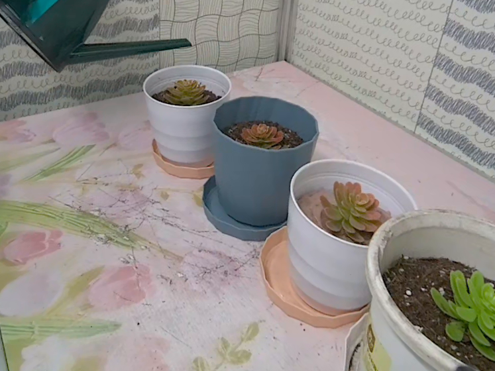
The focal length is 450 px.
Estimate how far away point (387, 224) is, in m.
0.390
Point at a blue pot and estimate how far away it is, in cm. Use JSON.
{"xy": [253, 171], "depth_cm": 52.8}
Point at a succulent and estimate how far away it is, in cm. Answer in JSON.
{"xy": [482, 311], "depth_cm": 33.6}
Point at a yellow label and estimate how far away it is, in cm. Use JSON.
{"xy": [376, 361], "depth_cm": 35.9}
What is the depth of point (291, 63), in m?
1.124
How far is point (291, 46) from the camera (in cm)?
111.6
